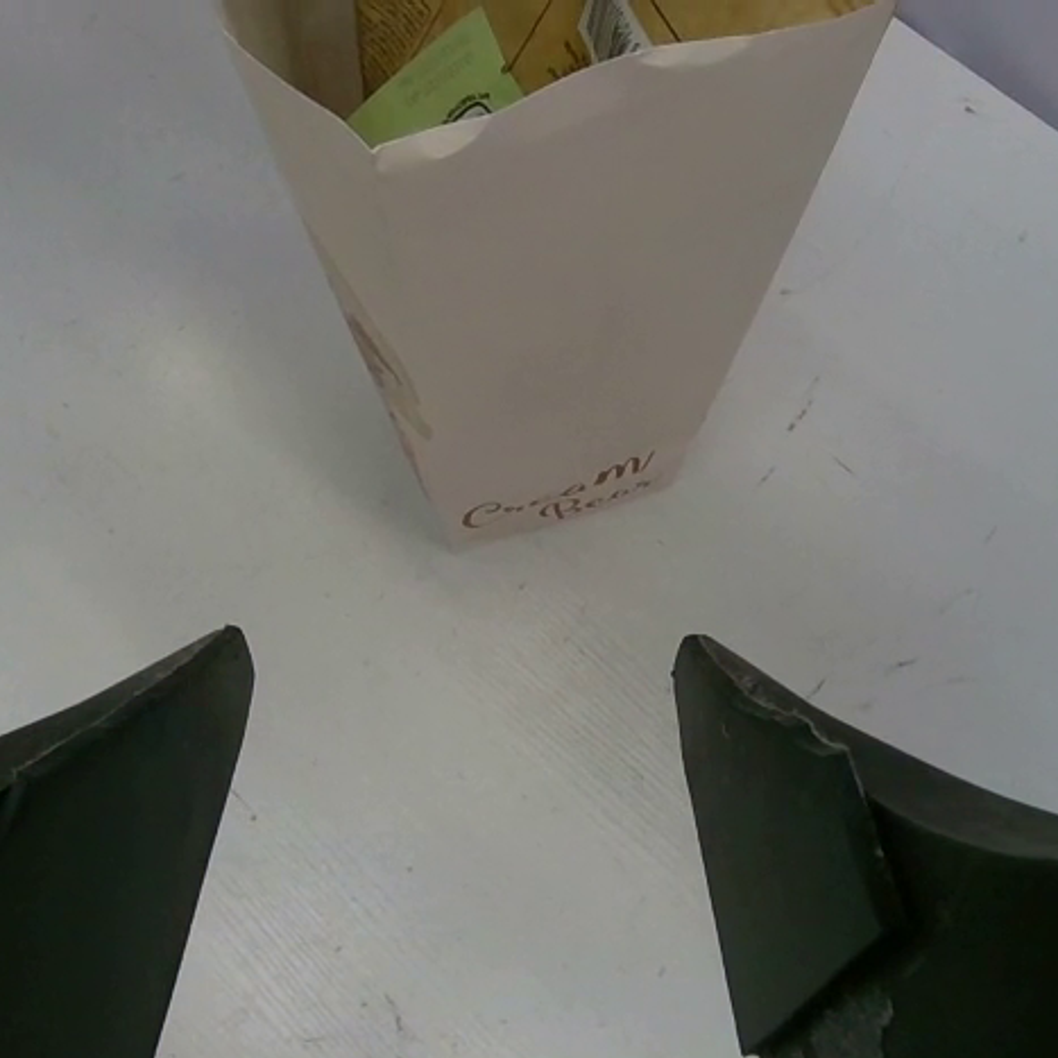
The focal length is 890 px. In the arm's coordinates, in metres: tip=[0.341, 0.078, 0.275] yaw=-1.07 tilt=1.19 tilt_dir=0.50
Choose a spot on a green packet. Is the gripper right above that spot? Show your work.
Green packet: at (456, 80)
Spot straight below the gripper: (480, 764)
Gap right in the image ≈ -0.007 m
Gap up in the image ≈ 0.176 m
Image right, in the arm's axes = (cos(yaw), sin(yaw)) = (cos(-1.07), sin(-1.07)) = (0.480, -0.877)
Image up, in the arm's axes = (-sin(yaw), cos(yaw)) = (0.877, 0.480)
Move = gap right × image right + gap up × image up = -0.007 × (0.480, -0.877) + 0.176 × (0.877, 0.480) = (0.151, 0.091) m
Goal = tip + move = (0.341, 0.078) + (0.151, 0.091) = (0.492, 0.169) m
Distance to move = √(0.151² + 0.091²) = 0.176 m
Lined up (within 0.02 m)? 0.176 ≥ 0.02, so no
